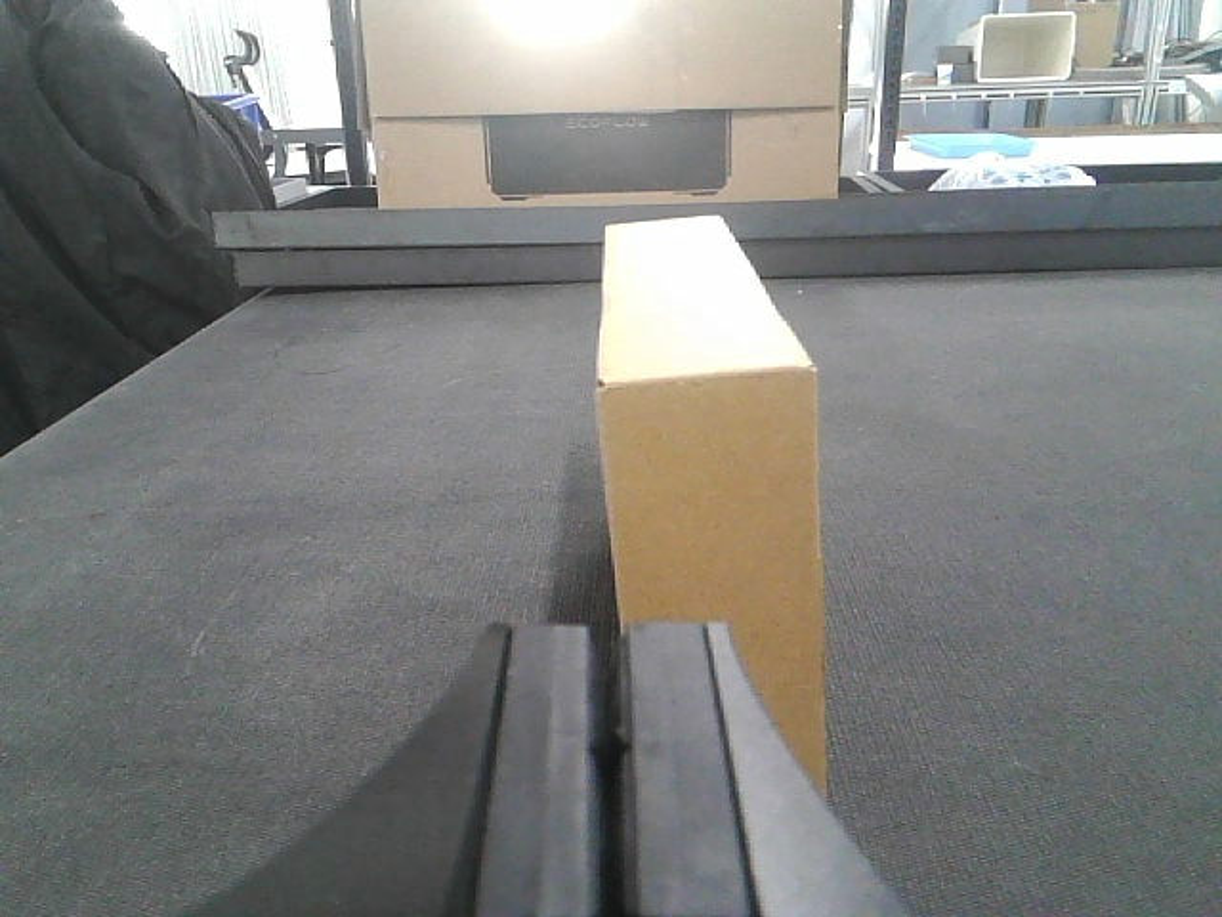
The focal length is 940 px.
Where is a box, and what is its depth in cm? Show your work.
Position in the image: (707, 377)
Edges: (608, 506), (818, 499)
Span in the image = √((818 - 608)² + (506 - 499)²) = 210 px
True span ≈ 5.3 cm
Depth = focal length · true span / span in the image = 940 · 5.3 / 210 = 23.7 cm
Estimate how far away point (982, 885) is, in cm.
27.0
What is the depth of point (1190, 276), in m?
0.89
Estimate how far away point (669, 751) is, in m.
0.09
